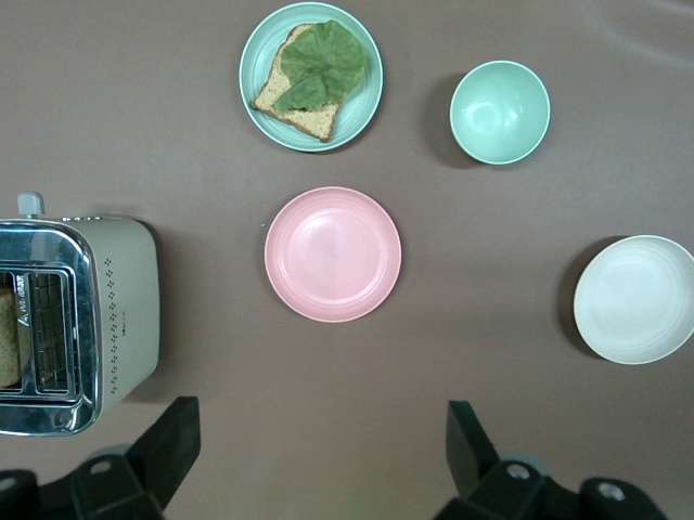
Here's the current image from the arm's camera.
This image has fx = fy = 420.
Edge to edge, how wide is the pink plate @ (333,254)? (Unit: m) Just the number.
0.200
Give the depth of the blue plate @ (360,105) relative to the camera. (Unit: m) Just the number.
0.599
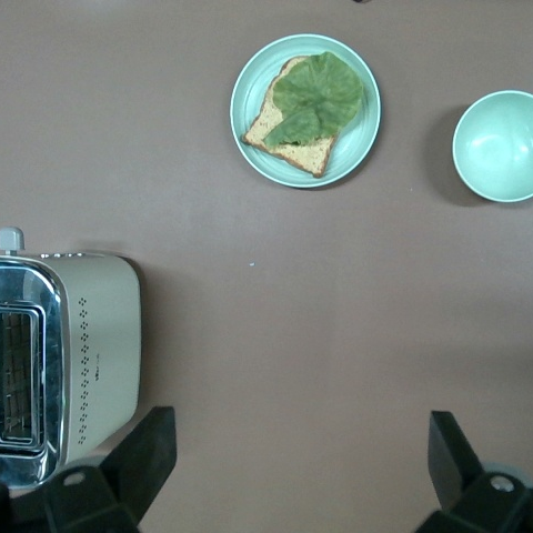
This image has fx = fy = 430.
Edge to edge, how wide is the blue plate @ (356,138)? (Unit: m) Just the number.
0.200
Give the depth of the blue plate @ (356,138) relative to the camera. (Unit: m) Just the number.
0.578
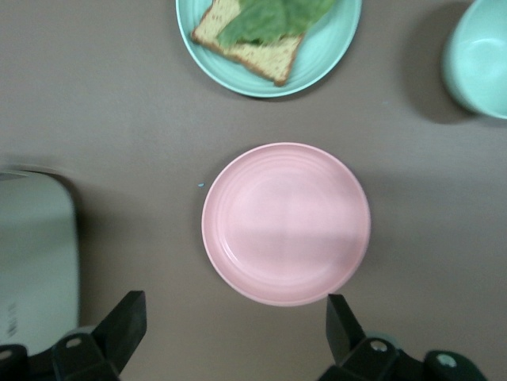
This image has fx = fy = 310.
Give the depth of the pink plate @ (286,214) relative to the camera. (Unit: m) Just the number.
0.387
